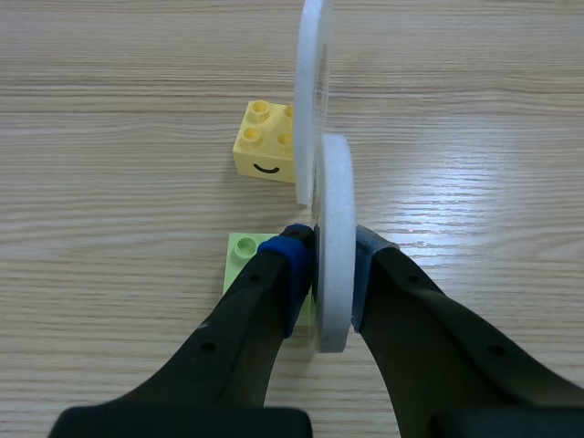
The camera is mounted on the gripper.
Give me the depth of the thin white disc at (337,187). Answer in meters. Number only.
0.115
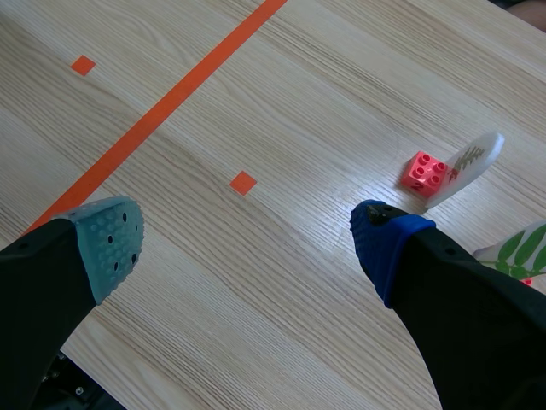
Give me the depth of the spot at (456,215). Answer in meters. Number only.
0.341
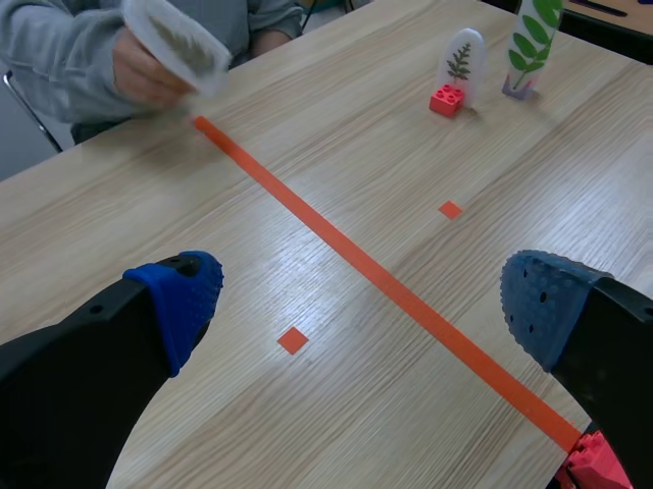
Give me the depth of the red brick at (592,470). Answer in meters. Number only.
0.259
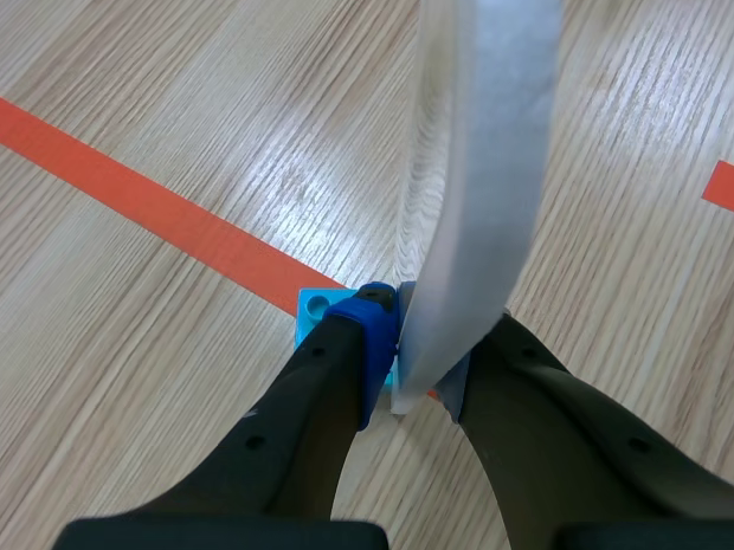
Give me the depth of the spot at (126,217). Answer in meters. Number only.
0.218
